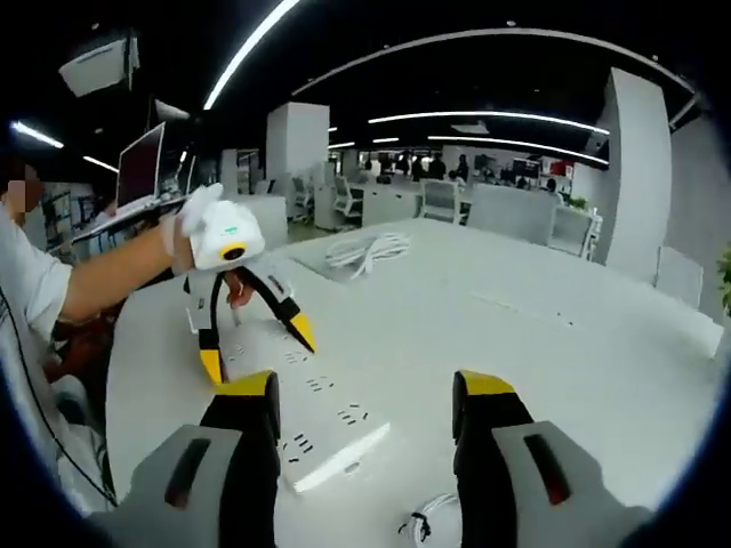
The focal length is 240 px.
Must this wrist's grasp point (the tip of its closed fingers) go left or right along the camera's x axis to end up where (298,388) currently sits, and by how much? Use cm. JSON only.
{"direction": "left", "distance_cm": 7.3}

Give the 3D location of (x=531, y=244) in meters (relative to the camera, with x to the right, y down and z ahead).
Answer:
(0.618, -0.103, 0.743)

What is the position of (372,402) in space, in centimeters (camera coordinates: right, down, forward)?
(0.7, 12.5, 20.8)

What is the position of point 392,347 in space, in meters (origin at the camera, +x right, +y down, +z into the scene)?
(0.032, 0.092, 0.286)

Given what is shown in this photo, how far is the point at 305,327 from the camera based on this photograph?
27.0cm

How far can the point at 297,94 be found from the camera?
11.838 feet

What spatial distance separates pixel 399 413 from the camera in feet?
0.640

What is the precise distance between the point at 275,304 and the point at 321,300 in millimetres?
132

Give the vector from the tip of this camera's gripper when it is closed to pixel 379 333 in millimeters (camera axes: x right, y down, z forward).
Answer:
(7, 25, 183)

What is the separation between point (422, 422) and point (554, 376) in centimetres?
18.1

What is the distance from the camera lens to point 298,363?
0.720 feet

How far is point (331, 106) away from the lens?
169.72 inches

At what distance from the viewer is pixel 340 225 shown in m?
3.688

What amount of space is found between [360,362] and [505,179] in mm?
4712

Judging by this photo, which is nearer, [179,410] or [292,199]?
[179,410]

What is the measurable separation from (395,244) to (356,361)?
1.210 feet

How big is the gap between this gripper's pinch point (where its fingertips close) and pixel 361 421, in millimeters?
78

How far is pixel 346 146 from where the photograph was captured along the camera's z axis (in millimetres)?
4810

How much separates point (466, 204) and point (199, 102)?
4631 mm

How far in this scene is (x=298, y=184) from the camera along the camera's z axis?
4058mm

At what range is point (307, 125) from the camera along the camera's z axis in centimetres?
394.4

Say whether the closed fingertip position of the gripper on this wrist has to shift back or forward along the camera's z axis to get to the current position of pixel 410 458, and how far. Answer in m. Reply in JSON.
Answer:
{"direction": "forward", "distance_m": 0.022}

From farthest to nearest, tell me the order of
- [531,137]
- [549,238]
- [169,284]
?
[531,137] → [549,238] → [169,284]

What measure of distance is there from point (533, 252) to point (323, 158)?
446.4 centimetres

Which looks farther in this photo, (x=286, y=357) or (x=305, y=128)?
(x=305, y=128)

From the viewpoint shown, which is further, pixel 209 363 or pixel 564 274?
pixel 564 274

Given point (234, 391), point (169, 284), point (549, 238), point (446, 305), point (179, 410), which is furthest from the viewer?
point (549, 238)
